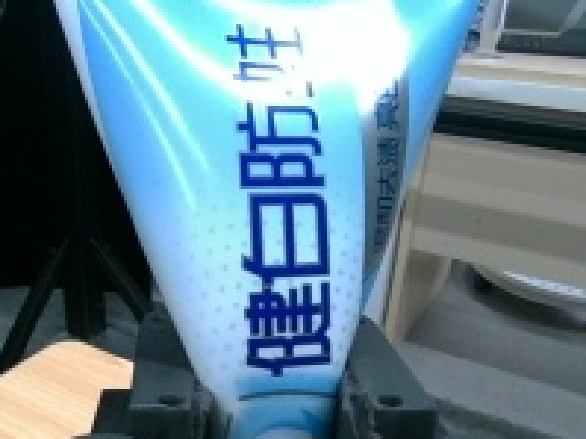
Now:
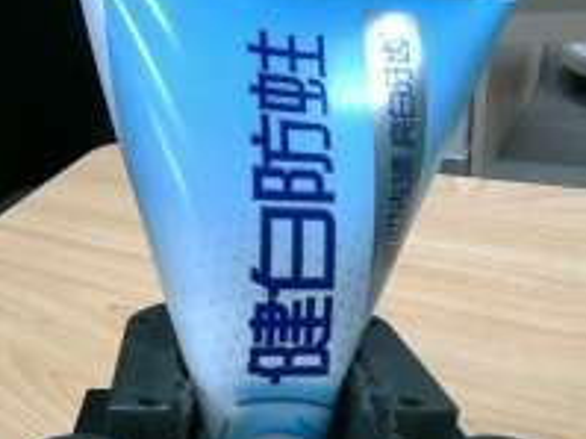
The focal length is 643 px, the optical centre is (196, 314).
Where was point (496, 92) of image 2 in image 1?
[410, 278]
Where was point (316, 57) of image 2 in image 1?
moved
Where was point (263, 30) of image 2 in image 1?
moved
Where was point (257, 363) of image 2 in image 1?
moved
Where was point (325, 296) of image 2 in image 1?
moved
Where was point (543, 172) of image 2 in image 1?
[442, 361]
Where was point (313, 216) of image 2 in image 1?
moved
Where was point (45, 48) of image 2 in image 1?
[17, 165]
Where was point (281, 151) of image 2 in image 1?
moved
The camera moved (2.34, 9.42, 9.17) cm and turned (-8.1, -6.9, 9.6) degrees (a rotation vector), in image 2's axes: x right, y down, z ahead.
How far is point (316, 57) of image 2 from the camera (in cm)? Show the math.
Same point in image 1: it moved, so can't triangulate
Estimated depth ≈ 7.4 cm
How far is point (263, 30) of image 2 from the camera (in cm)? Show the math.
Same point in image 1: it moved, so can't triangulate
Estimated depth ≈ 7.3 cm
